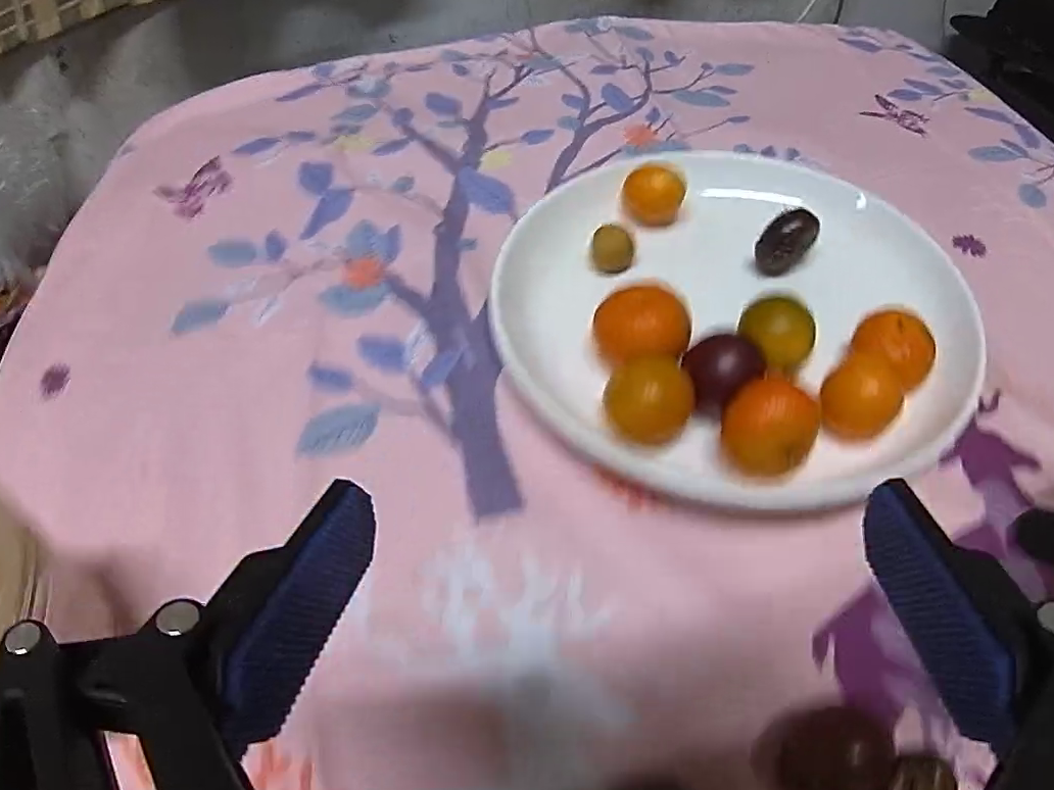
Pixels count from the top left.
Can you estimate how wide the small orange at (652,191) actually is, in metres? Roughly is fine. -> I'd say 0.04 m.
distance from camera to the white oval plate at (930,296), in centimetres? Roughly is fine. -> Somewhere near 33 cm.
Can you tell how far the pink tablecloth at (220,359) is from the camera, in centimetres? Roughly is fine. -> Roughly 29 cm.
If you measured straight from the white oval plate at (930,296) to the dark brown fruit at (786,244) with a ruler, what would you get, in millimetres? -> Best guess: 90 mm.
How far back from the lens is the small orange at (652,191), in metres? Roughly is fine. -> Its depth is about 0.36 m.
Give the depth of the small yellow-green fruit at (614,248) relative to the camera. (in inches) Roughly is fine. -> Somewhere near 13 in.
